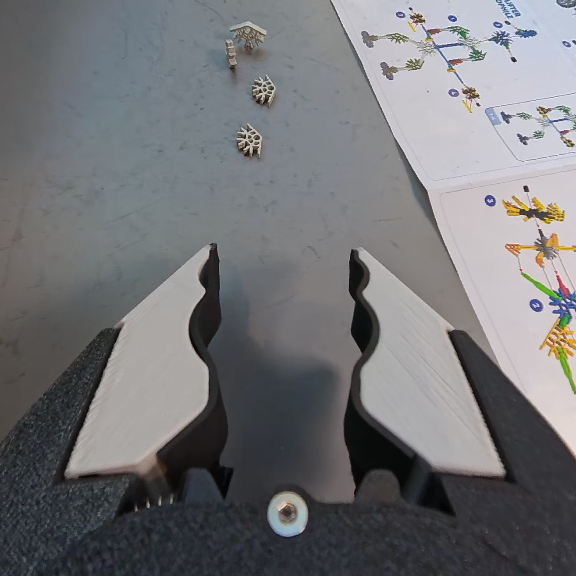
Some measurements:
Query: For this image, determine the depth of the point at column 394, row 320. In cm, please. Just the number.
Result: 9.6
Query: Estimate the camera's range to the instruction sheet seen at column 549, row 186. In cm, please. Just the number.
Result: 20.5
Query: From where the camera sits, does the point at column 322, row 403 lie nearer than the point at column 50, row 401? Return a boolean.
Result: false
